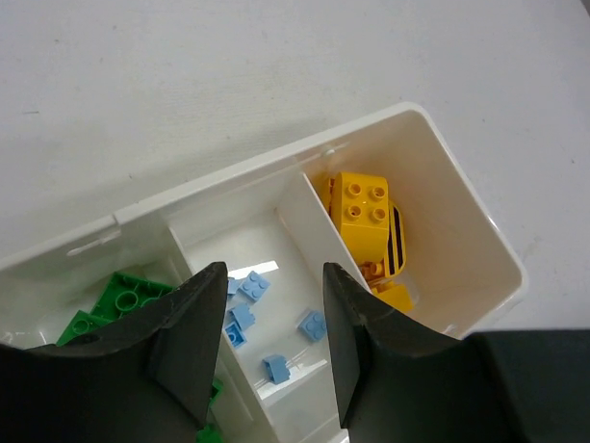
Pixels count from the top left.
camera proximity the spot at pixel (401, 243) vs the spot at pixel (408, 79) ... the spot at pixel (401, 243)
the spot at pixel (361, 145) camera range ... 26 centimetres
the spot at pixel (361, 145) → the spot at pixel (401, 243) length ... 8 centimetres
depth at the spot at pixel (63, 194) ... 25 centimetres
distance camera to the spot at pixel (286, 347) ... 27 centimetres
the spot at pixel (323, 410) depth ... 26 centimetres
